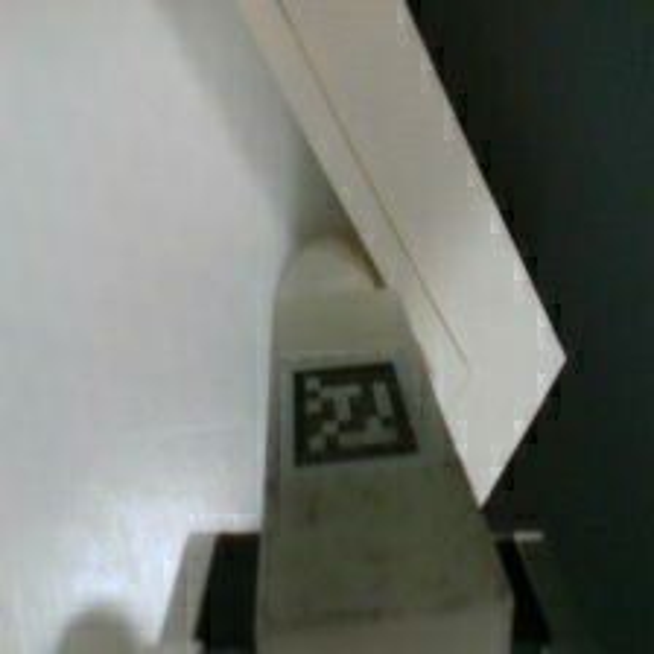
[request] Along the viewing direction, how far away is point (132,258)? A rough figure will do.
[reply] About 130 mm
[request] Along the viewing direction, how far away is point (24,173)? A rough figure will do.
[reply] About 122 mm
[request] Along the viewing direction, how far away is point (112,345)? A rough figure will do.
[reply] About 133 mm
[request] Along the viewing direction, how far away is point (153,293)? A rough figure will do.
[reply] About 132 mm
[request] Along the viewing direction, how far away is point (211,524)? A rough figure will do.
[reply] About 147 mm
